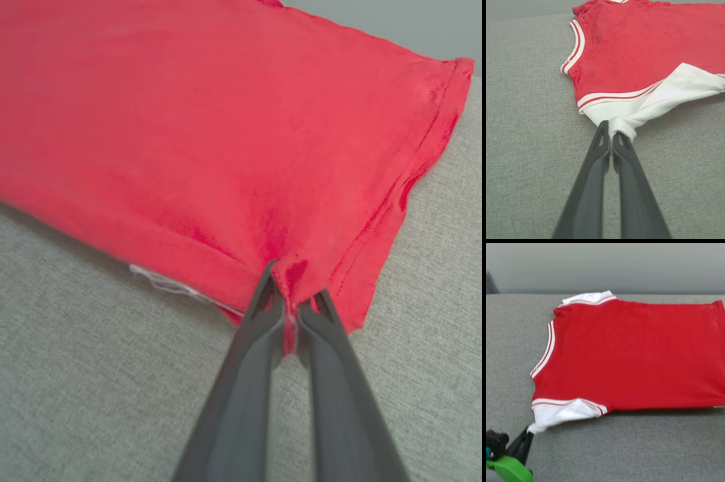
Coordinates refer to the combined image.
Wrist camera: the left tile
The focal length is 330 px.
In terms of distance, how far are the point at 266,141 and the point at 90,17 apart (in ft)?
0.583

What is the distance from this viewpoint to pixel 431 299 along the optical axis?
0.151 m

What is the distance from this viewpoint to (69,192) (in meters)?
0.174

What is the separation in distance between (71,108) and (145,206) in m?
0.092

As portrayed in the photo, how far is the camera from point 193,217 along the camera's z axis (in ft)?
0.537

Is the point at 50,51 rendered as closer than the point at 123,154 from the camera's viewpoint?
No

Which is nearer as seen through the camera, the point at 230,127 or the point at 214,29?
the point at 230,127

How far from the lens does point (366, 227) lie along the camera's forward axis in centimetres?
15.6

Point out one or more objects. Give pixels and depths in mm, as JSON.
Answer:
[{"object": "shirt", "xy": [173, 121], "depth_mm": 198}]

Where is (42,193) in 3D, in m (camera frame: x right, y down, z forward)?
(-0.099, -0.024, 0.176)

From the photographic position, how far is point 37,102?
0.211 metres

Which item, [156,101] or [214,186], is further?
[156,101]

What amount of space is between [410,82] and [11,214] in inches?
9.86

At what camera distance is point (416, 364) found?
138 mm

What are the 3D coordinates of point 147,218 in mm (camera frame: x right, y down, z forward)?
(-45, -11, 166)

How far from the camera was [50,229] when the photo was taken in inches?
6.92

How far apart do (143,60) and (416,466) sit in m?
0.269

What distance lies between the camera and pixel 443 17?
1.246 ft
